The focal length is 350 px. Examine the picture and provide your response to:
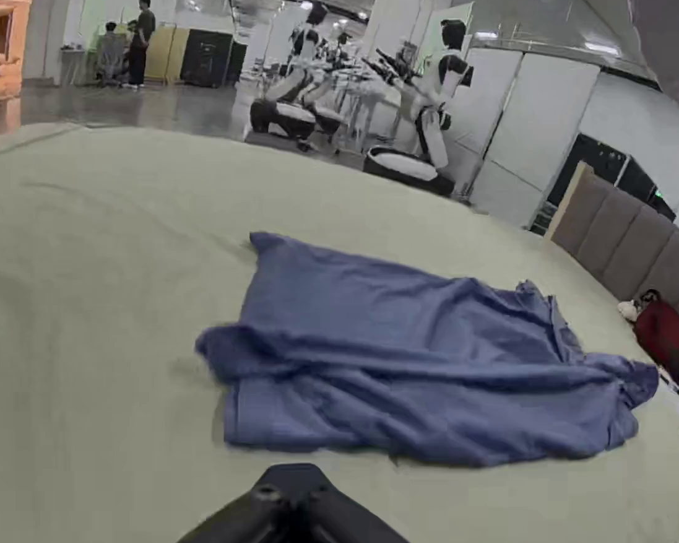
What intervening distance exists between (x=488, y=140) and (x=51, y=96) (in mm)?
5790

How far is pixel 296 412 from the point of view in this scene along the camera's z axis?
0.744 feet

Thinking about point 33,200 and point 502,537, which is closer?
point 502,537

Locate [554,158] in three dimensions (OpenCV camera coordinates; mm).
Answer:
(1789, -966, 2517)

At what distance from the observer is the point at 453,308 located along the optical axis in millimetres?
457

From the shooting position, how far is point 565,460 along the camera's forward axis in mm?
288

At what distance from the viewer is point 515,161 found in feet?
9.68

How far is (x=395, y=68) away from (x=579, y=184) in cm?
148.4

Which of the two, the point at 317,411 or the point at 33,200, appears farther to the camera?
the point at 33,200

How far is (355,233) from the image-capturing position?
588 mm

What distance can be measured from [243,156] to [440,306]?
0.62 meters

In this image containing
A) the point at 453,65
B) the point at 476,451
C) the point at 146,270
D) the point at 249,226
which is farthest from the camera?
the point at 453,65

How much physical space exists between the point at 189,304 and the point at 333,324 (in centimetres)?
13.8

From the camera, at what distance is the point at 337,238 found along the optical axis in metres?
0.54

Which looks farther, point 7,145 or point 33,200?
point 7,145

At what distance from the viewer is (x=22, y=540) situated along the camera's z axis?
0.296 feet

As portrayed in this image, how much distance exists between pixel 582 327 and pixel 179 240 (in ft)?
2.52

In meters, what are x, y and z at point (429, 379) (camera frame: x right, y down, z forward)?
(0.083, 0.094, 0.301)

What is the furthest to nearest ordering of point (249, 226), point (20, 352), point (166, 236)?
point (249, 226)
point (166, 236)
point (20, 352)

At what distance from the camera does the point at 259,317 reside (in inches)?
12.32

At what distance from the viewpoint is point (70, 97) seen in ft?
12.07

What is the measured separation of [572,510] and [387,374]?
9.14 inches

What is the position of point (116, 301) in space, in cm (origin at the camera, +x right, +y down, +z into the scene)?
(-19.8, 2.3, 27.1)
